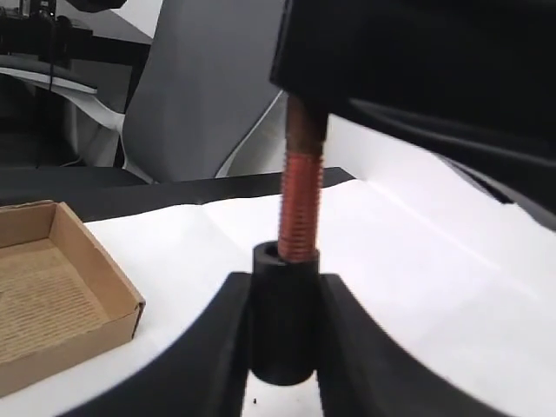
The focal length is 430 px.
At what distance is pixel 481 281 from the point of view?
2.072 feet

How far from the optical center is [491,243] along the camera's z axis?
0.692 meters

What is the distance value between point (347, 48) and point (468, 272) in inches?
25.26

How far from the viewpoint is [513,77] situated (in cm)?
8.2

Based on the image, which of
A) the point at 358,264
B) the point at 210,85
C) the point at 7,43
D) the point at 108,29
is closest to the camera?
the point at 358,264

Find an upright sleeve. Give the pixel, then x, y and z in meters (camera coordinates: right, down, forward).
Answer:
[281, 340], at (0.001, 0.038, 0.108)

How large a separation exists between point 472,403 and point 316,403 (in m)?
0.328

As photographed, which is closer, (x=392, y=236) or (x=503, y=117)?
(x=503, y=117)

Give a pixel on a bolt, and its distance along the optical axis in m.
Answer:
[300, 204], 0.098 m

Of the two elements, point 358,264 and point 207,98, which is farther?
point 207,98

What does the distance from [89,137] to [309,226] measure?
1.808m

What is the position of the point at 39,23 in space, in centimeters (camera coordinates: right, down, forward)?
(-57.9, -40.4, 104.8)

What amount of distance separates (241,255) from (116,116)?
0.833 m

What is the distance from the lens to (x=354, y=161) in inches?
33.66

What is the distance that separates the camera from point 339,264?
55.2 cm

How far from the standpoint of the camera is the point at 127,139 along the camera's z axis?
115.5 centimetres

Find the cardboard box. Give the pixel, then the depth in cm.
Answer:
[78,347], 31.0 cm

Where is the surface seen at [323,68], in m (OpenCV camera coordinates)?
(0.008, -0.023, 0.081)

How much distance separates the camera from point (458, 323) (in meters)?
0.520

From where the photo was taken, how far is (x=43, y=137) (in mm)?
1940
